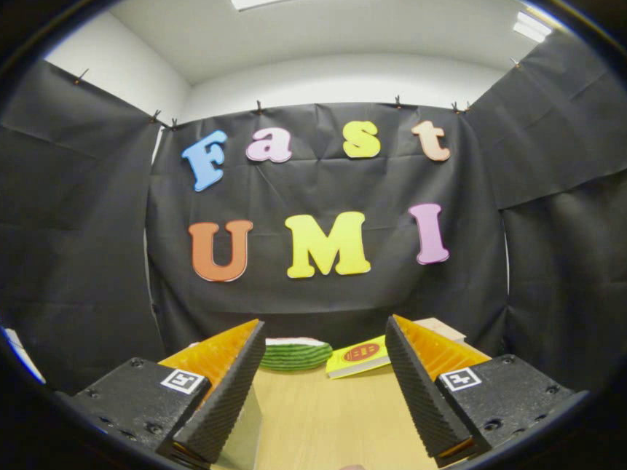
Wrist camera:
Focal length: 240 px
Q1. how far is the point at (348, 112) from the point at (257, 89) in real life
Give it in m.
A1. 0.98 meters

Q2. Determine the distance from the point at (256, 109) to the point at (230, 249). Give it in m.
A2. 1.02 meters

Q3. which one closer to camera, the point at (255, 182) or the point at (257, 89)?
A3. the point at (255, 182)

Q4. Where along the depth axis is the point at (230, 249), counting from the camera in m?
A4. 1.08 meters

